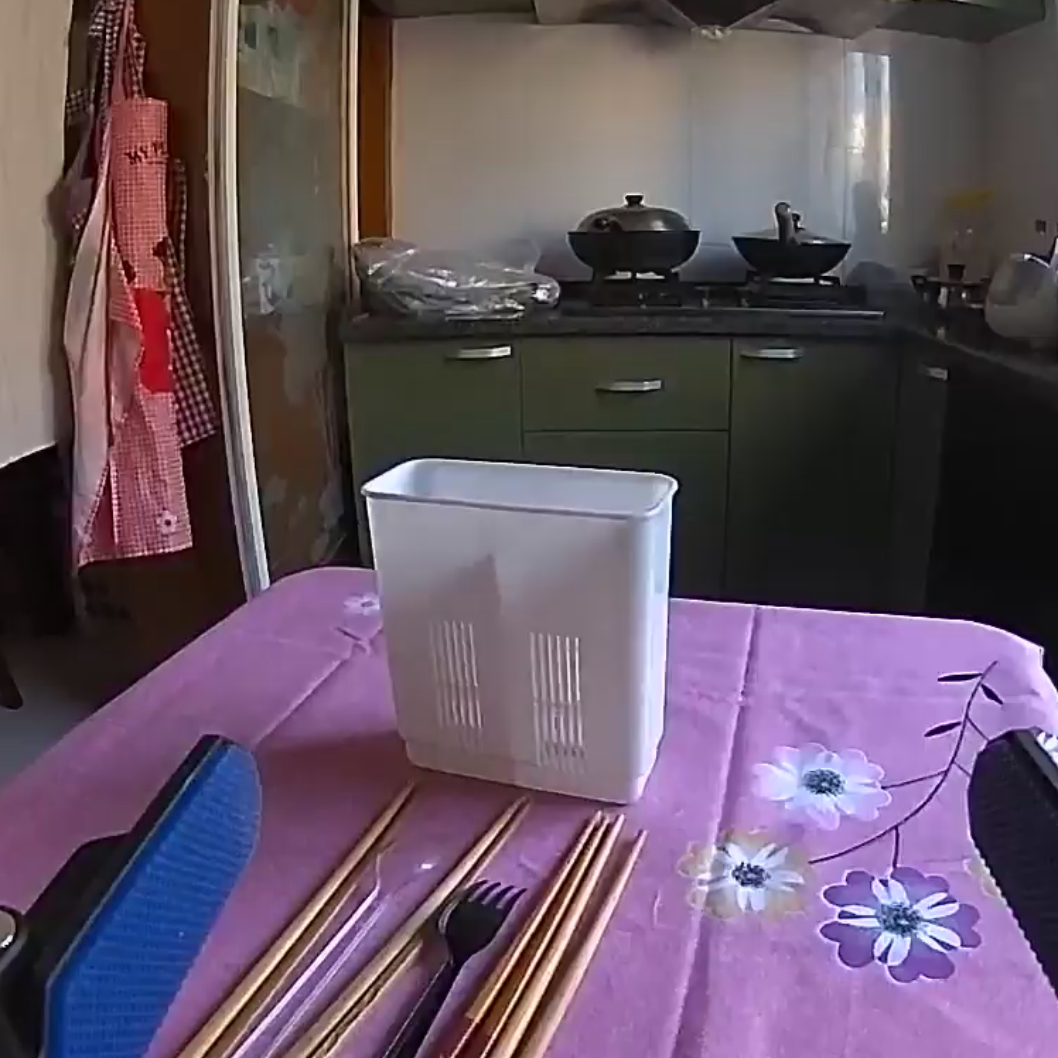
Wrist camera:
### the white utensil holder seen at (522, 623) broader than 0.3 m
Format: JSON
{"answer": false}

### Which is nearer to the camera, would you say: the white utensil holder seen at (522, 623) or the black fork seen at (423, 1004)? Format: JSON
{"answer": "black fork"}

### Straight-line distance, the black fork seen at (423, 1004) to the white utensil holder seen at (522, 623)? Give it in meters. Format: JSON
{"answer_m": 0.178}

